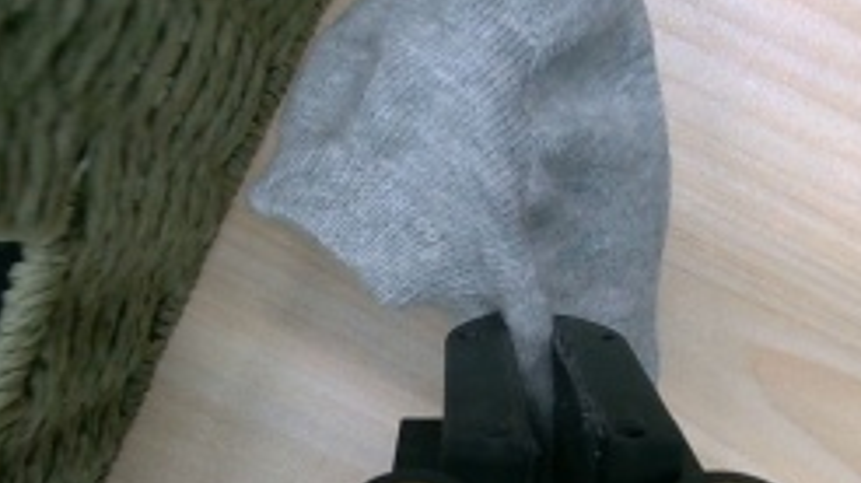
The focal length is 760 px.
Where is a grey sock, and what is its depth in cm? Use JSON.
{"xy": [470, 169], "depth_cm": 9.7}
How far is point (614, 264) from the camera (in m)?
0.125
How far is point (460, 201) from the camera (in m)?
0.098
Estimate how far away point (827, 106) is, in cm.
17.1
